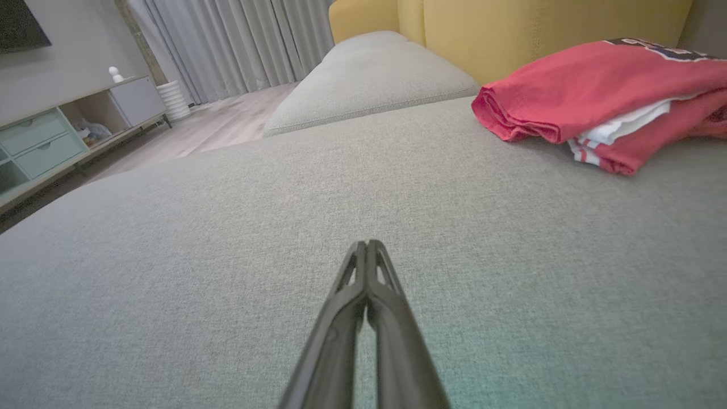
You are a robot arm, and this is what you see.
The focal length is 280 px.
Input: From where this photo was taken, how far away is point (216, 90)?
Output: Point (216, 90) lies at roughly 11.4ft from the camera.
Input: What is the Euclidean distance between point (627, 44) and point (108, 108)?
Output: Taking depth into account, point (627, 44) and point (108, 108) are 10.1ft apart.
Input: Please determine whether point (345, 326) is closer to the camera than point (626, 111).
Output: yes
Input: Is the distance from the camera to point (627, 44) smaller than the distance from the camera to point (301, 23)?
Output: yes
Input: Work out how far point (200, 139) is from the camera's viewpoint.
Output: From the lens, point (200, 139) is about 6.9ft away.
Input: Estimate the true distance between point (301, 23) and point (626, 111).
Output: distance from point (301, 23) to point (626, 111) is roughly 12.2ft
Input: Estimate depth: point (108, 108).
Output: Point (108, 108) appears at a camera distance of 7.0ft.
Input: Tell me the distance between point (200, 139) and point (216, 90).
Output: Point (200, 139) and point (216, 90) are 6.0ft apart.
